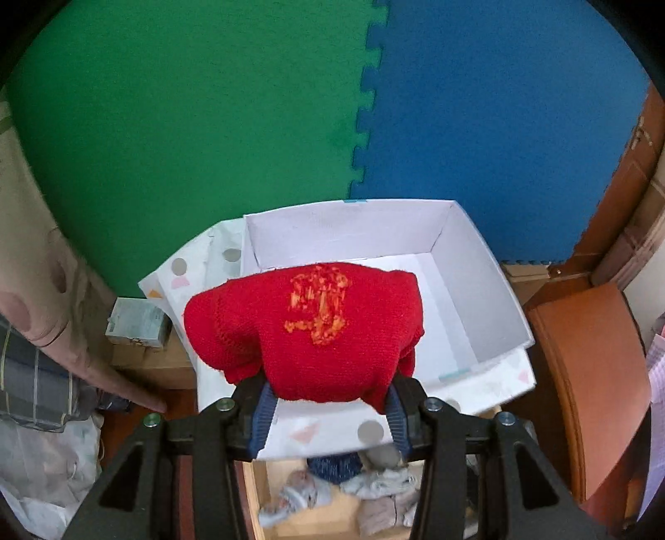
Figure out the depth difference between the box at (x=469, y=266) and the closer point at (x=527, y=337)
[A] 153 mm
[B] 100 mm
[B] 100 mm
what depth is the point at (x=176, y=298) at
[A] 389 mm
[B] 760 mm
[A] 389 mm
I need to know: is the point at (x=430, y=443) nearer the camera than the point at (x=235, y=361) is?
[A] Yes
[B] No
[A] Yes
Tell me which of the point at (x=364, y=318) and the point at (x=168, y=145) is more distant from the lens.
[A] the point at (x=364, y=318)
[B] the point at (x=168, y=145)
[B] the point at (x=168, y=145)
does the camera sit more than 230 mm from the point at (x=237, y=207)
[A] Yes
[B] No
[A] Yes
What's the as-the-crow-flies distance from the box at (x=469, y=266) to the point at (x=364, y=318)?
[A] 286 mm
[B] 515 mm
[A] 286 mm
